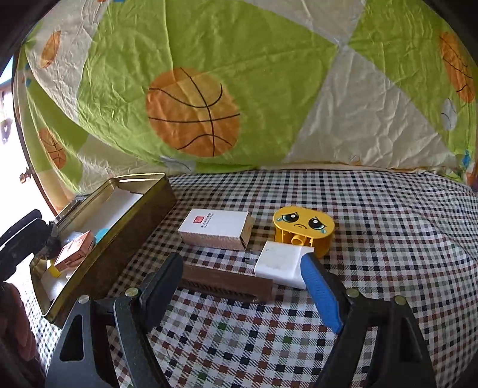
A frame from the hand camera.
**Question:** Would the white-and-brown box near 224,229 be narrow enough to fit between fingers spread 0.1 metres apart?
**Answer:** yep

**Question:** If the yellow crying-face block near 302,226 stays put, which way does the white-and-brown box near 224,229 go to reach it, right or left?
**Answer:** right

